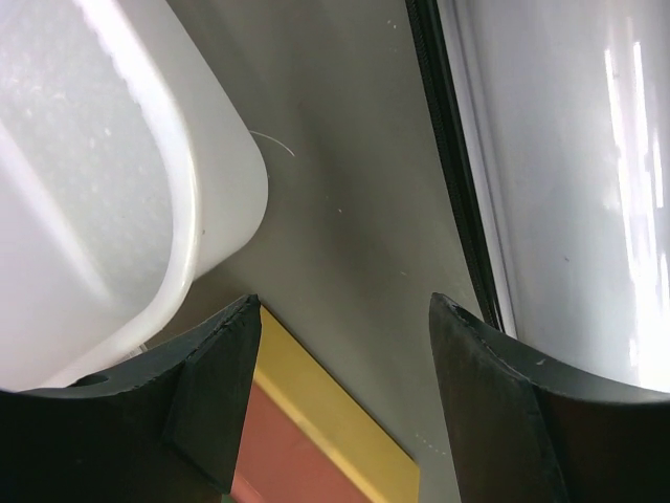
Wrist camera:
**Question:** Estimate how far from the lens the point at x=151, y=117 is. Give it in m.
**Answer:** 0.184 m

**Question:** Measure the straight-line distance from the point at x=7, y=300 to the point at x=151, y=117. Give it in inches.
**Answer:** 13.5 in

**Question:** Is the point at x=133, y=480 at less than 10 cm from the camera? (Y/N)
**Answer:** Y

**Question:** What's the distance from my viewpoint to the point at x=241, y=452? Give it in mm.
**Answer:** 245 mm

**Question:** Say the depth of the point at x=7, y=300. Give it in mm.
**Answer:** 401 mm

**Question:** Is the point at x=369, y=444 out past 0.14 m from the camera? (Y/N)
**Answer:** Y

